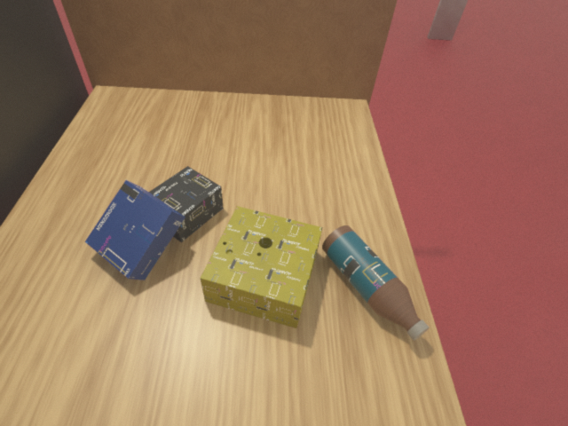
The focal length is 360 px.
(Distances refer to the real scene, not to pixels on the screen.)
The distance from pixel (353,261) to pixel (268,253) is 136 mm.
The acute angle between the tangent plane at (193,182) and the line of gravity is 90 degrees.
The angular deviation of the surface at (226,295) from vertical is 0 degrees.
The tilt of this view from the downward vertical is 42 degrees.
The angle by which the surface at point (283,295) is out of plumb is 89 degrees.
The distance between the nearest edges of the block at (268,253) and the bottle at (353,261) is 6 mm.
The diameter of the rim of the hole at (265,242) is 22 mm.
